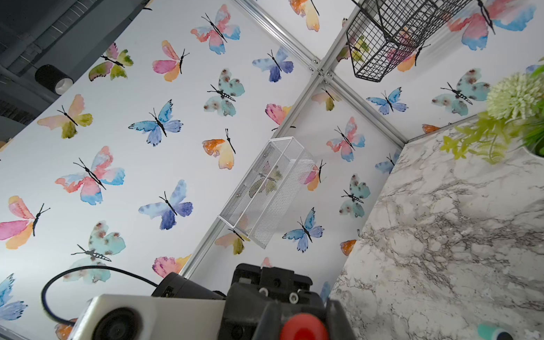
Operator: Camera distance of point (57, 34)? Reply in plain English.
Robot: I'd estimate 203.6 cm.
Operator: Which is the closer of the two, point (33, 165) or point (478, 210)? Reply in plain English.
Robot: Pretty sure it's point (478, 210).
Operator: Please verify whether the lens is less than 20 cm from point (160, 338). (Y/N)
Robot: Y
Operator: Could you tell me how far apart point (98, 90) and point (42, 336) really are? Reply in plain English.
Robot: 59.2 cm
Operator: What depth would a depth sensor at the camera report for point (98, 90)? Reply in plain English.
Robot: I'd say 73.5 cm.
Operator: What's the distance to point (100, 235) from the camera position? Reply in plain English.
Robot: It's about 66.5 cm away.
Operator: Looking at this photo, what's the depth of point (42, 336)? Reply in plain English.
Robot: 59.1 cm from the camera.
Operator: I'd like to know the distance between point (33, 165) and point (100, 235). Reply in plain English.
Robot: Close to 23.1 cm.
